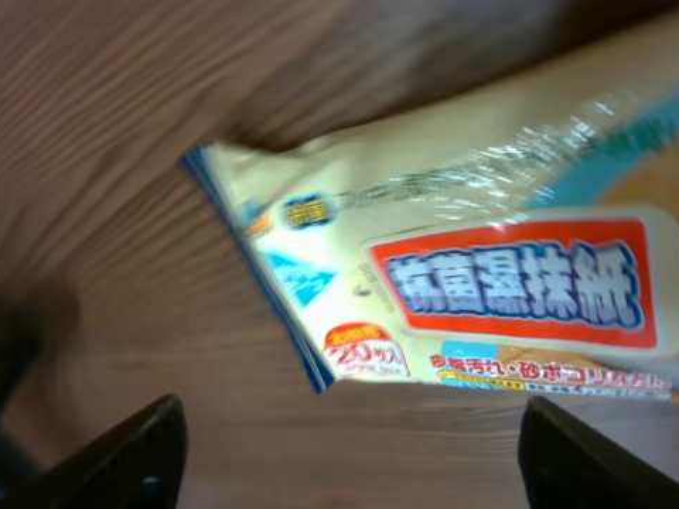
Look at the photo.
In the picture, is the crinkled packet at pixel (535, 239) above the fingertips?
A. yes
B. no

A. yes

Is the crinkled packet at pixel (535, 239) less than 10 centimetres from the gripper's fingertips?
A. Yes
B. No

A. Yes

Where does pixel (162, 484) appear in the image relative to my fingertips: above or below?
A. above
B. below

B. below

